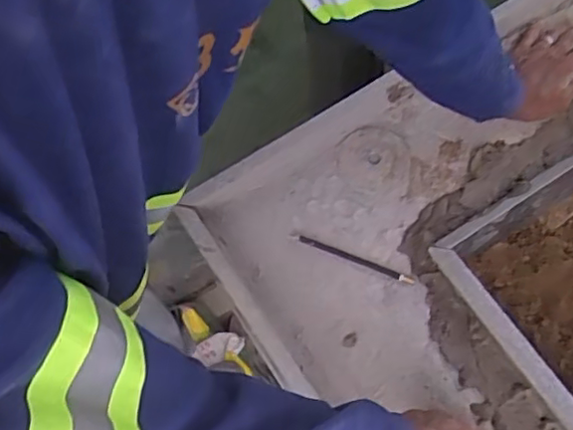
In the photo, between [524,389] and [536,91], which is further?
[536,91]

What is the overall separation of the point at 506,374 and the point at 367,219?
22.8cm

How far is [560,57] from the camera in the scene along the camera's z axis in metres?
0.717

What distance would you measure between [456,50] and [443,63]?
1.6 centimetres

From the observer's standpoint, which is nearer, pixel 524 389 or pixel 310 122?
pixel 524 389

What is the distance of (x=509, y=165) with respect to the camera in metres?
0.724

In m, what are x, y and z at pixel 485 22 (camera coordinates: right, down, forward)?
(0.178, -0.171, 0.572)

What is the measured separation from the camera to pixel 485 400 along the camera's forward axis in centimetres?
63.6

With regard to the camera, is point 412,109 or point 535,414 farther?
point 412,109

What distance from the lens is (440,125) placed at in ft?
2.490

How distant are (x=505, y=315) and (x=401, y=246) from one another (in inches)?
5.46

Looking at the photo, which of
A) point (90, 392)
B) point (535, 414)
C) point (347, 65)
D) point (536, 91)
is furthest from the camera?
point (347, 65)

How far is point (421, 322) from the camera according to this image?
67.9 cm

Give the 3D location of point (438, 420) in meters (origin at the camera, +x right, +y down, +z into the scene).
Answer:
(0.132, 0.179, 0.536)

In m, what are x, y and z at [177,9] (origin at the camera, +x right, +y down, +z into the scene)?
(-0.044, -0.083, 0.269)

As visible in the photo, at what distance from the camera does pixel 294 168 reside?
75.2cm

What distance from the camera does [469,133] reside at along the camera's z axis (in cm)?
74.5

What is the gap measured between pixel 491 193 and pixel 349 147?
0.568 feet

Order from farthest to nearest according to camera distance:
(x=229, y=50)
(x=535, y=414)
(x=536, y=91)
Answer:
(x=536, y=91)
(x=535, y=414)
(x=229, y=50)

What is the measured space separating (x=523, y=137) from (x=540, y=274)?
160 millimetres

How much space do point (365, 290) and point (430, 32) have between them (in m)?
0.285

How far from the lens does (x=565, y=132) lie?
0.735 metres

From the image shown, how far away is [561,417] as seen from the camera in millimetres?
605
